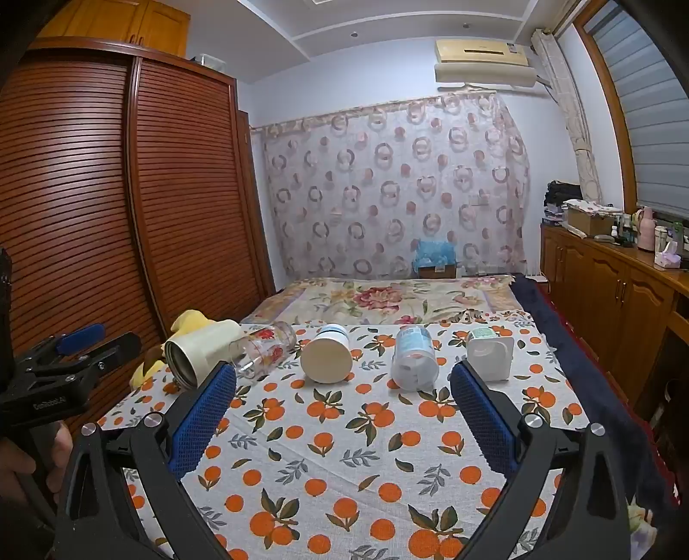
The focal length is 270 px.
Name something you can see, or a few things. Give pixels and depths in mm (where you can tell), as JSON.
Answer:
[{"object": "clear floral glass", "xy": [265, 349]}, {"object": "wooden cabinet", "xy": [612, 284]}, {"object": "cream steel-lined tumbler", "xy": [196, 351], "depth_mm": 346}, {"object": "white square-rimmed cup", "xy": [491, 351], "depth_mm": 289}, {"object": "pale blue plastic cup", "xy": [414, 358], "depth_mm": 301}]

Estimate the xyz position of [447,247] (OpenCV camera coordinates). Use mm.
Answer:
(848, -351, 2033)

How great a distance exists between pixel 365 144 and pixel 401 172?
38.2 cm

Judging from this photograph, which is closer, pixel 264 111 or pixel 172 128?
pixel 172 128

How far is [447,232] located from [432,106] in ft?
3.593

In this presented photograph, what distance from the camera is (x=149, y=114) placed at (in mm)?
695

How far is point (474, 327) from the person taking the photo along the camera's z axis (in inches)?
16.86

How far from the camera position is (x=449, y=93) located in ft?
5.309

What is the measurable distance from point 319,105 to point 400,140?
821 mm

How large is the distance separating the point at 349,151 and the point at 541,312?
189.0cm

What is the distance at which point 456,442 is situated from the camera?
22.4 centimetres

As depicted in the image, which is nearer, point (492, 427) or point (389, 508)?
point (492, 427)

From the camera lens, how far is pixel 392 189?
6.788ft

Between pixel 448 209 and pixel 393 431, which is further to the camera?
pixel 448 209

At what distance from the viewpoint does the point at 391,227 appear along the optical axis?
2.178 metres

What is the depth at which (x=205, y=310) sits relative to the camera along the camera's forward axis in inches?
43.81

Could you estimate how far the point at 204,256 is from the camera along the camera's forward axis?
112.3cm

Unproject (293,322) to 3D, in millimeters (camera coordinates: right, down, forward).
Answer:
(-221, 143, 1165)
